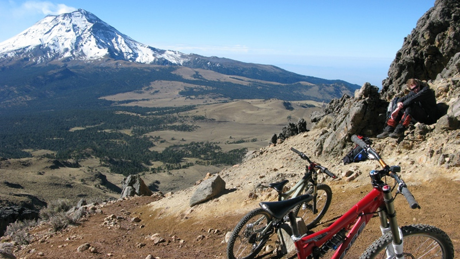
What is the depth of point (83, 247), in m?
7.117
